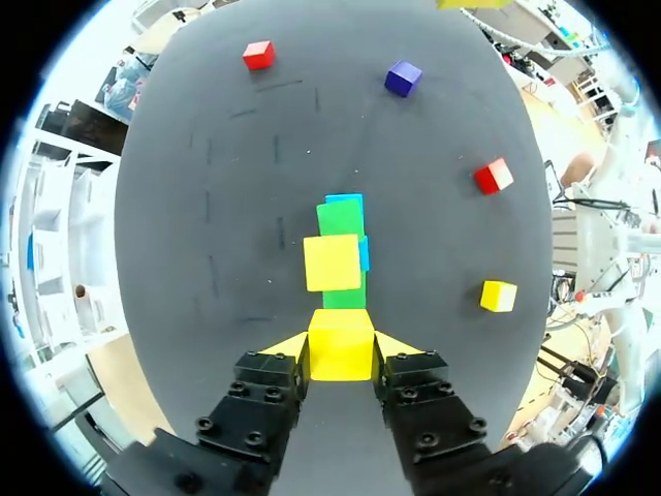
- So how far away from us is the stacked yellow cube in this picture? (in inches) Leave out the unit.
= 4.7
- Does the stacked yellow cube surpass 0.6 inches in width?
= Yes.
